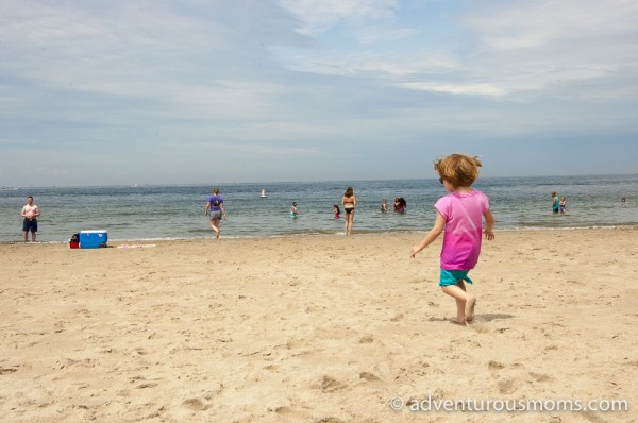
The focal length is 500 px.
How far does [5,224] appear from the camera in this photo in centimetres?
2922

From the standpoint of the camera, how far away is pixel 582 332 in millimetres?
5188

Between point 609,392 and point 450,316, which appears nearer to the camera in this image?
point 609,392

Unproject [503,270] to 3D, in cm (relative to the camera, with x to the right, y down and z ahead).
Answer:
(343, 110, 934)

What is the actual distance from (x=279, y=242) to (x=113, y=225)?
15226mm

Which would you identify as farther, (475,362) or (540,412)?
(475,362)

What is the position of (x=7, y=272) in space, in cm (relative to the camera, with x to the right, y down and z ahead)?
(-646, 127, 1045)

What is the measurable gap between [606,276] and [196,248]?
420 inches

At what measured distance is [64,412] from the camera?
367 cm

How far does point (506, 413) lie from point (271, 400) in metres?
1.68

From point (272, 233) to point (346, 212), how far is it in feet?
14.8

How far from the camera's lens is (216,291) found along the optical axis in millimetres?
7945

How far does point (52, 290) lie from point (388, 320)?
5701 mm

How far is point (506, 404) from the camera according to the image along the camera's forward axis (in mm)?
3545

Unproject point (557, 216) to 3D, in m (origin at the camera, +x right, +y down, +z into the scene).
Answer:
(12.73, 0.26, 26.80)

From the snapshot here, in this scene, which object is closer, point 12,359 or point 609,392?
point 609,392

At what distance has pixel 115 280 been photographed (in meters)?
9.17

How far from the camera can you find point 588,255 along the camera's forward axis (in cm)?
1087

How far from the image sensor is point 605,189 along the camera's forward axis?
67375 mm

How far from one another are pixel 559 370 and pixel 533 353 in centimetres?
45

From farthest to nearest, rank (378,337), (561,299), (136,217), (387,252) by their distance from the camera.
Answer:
(136,217)
(387,252)
(561,299)
(378,337)

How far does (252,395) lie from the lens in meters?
3.87

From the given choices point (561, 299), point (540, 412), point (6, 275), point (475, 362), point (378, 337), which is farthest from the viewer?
point (6, 275)
